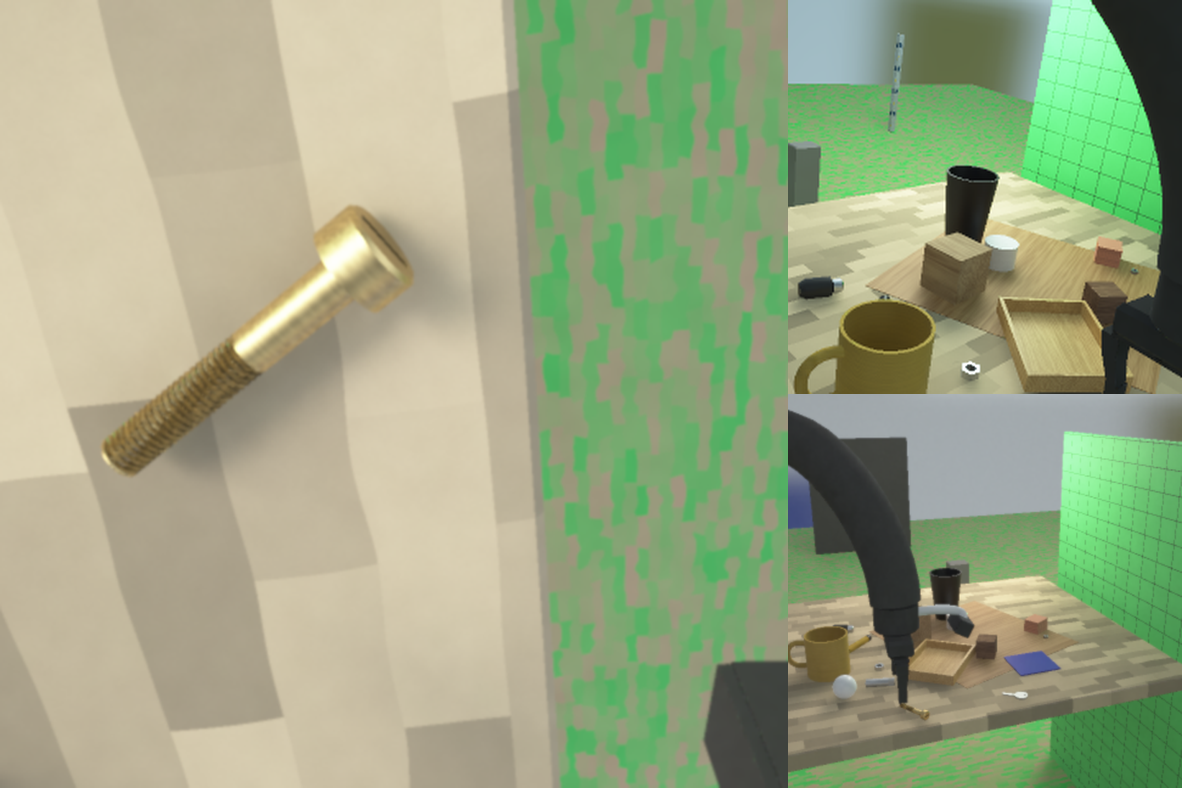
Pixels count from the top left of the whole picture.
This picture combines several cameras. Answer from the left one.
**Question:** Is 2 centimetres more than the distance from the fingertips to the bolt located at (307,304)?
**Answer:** No

